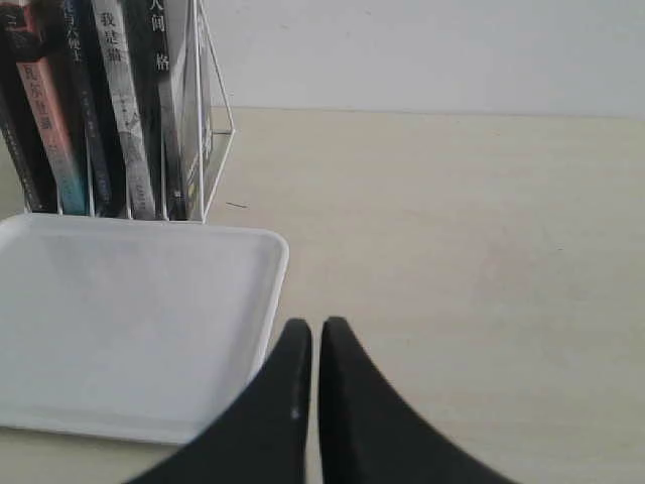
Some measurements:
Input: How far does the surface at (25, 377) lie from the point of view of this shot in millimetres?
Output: 320
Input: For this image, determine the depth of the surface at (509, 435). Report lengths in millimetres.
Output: 291
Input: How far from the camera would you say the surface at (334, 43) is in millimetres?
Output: 619
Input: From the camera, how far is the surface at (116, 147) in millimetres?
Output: 430
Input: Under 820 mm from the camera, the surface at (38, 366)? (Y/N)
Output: Y
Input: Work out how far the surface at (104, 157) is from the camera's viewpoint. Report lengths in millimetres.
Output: 426
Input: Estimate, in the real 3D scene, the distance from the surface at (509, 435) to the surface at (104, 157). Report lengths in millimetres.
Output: 369
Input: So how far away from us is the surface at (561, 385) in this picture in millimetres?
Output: 319
